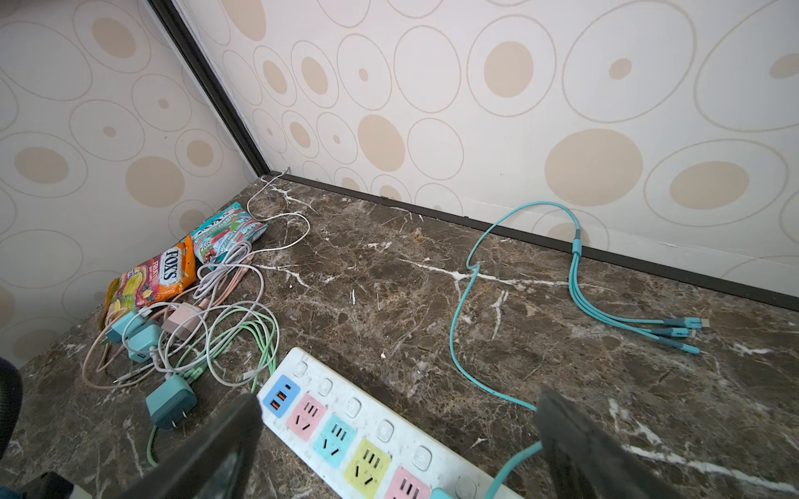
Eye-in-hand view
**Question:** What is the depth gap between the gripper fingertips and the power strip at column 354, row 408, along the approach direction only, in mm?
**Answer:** 129mm

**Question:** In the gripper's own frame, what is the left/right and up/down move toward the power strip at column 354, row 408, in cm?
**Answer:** left 4.5cm and down 18.5cm

